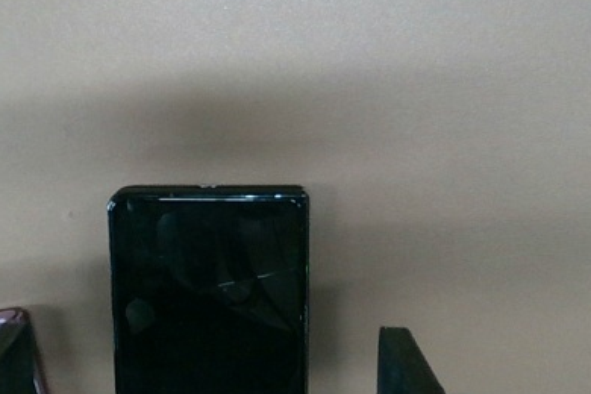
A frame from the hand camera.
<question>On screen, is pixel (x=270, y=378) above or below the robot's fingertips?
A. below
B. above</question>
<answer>A.</answer>
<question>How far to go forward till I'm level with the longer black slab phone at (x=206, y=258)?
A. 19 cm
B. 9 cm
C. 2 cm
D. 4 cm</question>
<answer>D.</answer>
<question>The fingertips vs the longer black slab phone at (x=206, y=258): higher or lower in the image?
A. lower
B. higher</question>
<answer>A.</answer>
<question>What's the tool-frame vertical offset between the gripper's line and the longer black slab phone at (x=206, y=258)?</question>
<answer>Up: 1 cm</answer>
